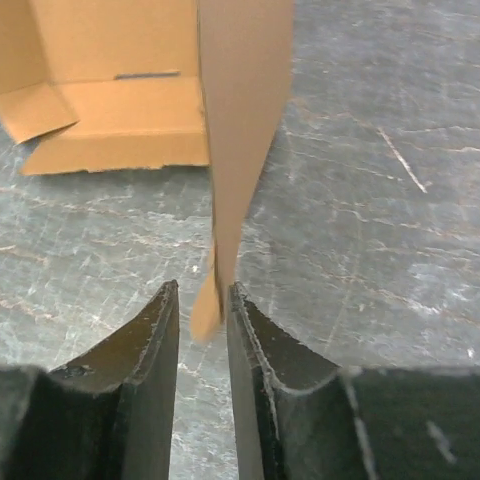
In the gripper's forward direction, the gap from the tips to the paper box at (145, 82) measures 26cm.
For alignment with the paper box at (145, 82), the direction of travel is left.
